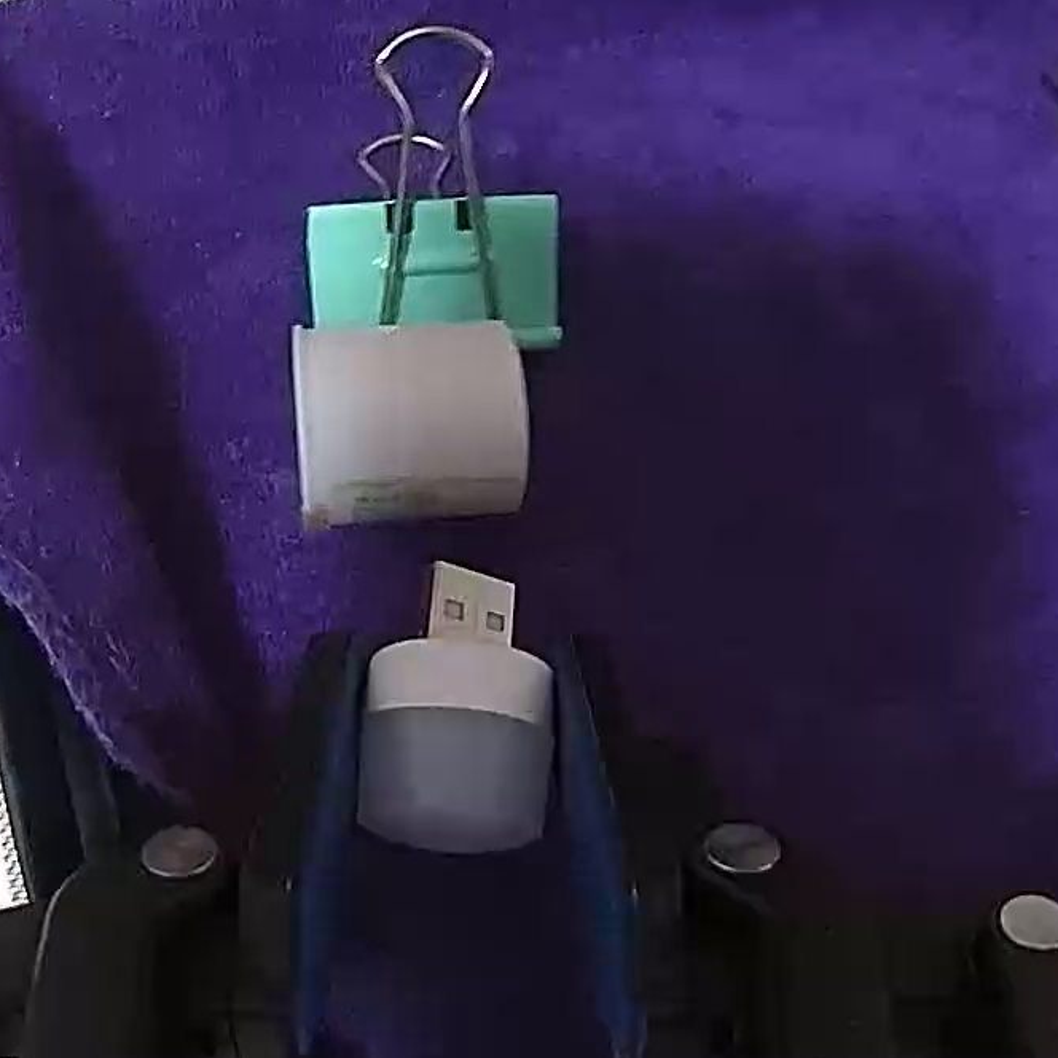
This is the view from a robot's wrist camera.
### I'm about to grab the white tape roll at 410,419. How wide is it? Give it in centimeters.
3.1 cm

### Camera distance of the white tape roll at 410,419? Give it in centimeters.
12.9 cm

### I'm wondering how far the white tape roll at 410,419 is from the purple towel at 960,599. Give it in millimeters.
101 mm

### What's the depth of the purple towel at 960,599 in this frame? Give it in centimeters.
15.2 cm

